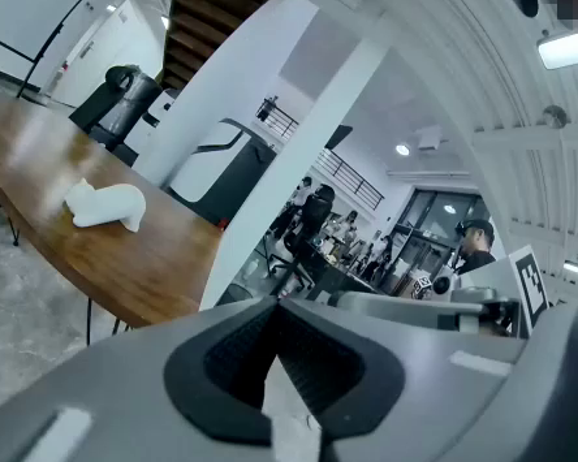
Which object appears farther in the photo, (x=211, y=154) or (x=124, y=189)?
(x=211, y=154)

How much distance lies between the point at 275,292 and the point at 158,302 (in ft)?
4.57

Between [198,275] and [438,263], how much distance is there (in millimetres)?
7812

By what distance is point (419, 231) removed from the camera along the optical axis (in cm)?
689.4

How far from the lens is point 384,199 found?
7.35 m

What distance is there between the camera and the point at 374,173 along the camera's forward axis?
7107 mm

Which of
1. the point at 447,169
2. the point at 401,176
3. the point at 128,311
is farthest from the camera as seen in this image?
the point at 401,176

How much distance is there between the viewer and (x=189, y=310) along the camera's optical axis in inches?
11.72

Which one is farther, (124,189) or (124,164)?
(124,164)

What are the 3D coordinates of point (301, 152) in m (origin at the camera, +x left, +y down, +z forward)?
(-0.084, -0.503, 1.202)

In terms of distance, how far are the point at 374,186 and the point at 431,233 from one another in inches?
109.64

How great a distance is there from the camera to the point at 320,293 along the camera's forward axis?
1.15m

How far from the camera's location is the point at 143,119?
1.62m

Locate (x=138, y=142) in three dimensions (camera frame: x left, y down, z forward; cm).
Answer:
(165.2, -93.9, 166.8)

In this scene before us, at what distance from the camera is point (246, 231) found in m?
1.26

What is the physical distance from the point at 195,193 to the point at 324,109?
3.932 ft

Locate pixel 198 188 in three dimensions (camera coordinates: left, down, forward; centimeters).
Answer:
(75.6, -35.0, 150.9)

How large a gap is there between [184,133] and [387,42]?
1.96 metres

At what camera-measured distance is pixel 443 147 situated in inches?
177.70

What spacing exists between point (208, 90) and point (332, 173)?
5.89 m

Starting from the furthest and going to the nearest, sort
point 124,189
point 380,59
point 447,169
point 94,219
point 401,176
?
point 401,176 > point 447,169 > point 380,59 > point 124,189 > point 94,219

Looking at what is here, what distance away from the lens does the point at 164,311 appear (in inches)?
10.11

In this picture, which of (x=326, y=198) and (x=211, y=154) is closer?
(x=211, y=154)
